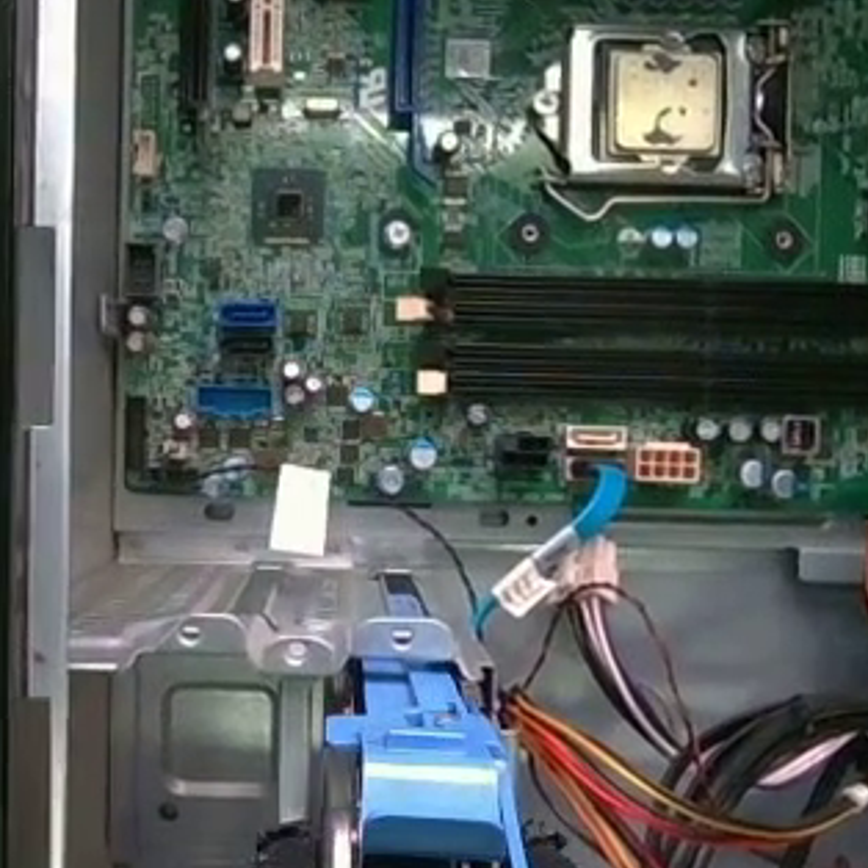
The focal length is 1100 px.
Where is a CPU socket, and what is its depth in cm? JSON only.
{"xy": [664, 114], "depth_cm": 32.0}
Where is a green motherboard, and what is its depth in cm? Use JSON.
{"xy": [548, 100], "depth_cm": 32.4}
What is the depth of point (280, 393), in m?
0.33
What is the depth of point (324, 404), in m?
0.33
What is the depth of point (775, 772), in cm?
32.2
